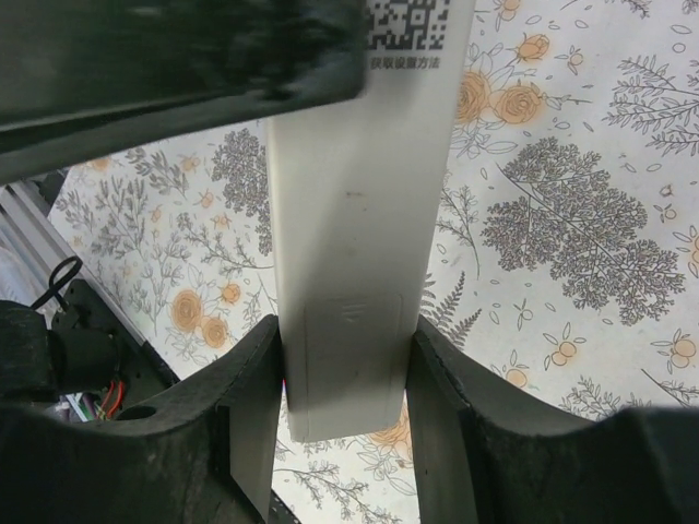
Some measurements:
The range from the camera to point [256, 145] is 42.4 cm.
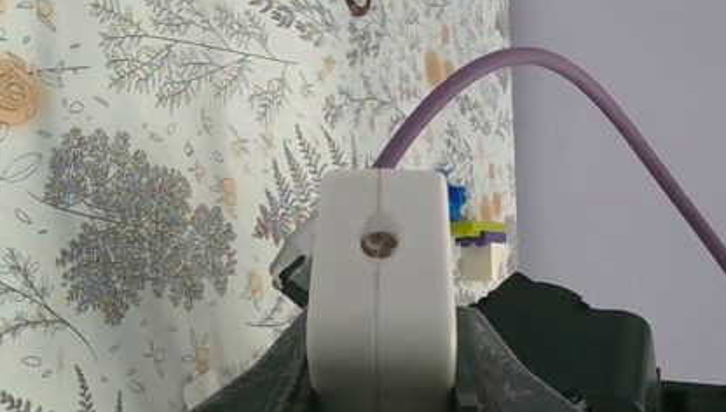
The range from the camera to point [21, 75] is 32.0 cm.
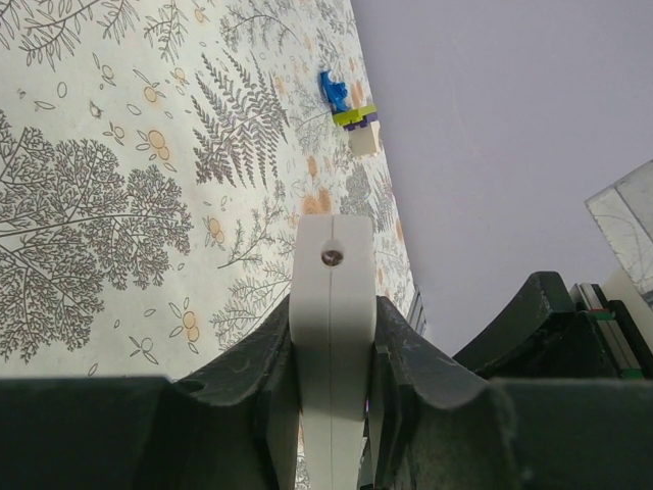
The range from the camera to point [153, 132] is 23.2 cm.
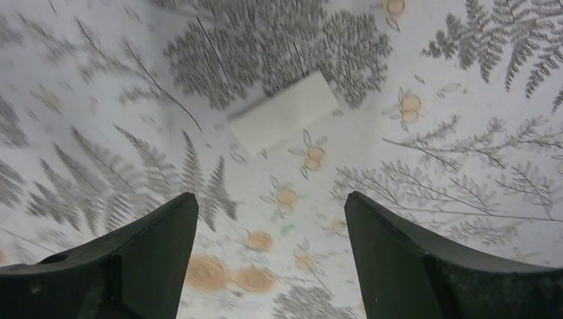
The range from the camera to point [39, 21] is 17.3 cm.
